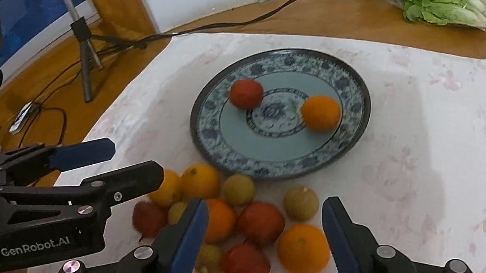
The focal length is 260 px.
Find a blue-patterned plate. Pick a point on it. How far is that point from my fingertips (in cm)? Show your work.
Where the fingertips would meet: at (268, 207), depth: about 12.9 cm
Blue-patterned plate: at (220, 152), depth: about 22.8 cm
Forward = object depth - fingertip depth = 22.8 - 12.9 = 9.9 cm
Right of the fingertips: about -4.2 cm
Down from the fingertips: about -2.2 cm
Total distance = sqrt(forward^2 + right^2 + down^2) = sqrt(9.9^2 + (-4.2)^2 + (-2.2)^2) = 11.0 cm
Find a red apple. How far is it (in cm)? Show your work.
Position in the image: (245, 92)
Opposite edges: (231, 87), (261, 101)
Size in pixels = sqrt((261 - 231)^2 + (101 - 87)^2) = 33 px
Real size: about 3.3 cm
Distance from the camera = focal length * real size / size in pixels = 260 * 3.3 / 33 = 26.0 cm
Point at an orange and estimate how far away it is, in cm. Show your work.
Position in the image: (320, 113)
Opposite edges: (301, 114), (341, 114)
Size in pixels = 341 - 301 = 40 px
Real size: about 3.4 cm
Distance from the camera = focal length * real size / size in pixels = 260 * 3.4 / 40 = 22.1 cm
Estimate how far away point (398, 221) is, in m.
0.167
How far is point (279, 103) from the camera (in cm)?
26.1
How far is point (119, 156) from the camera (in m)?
0.263
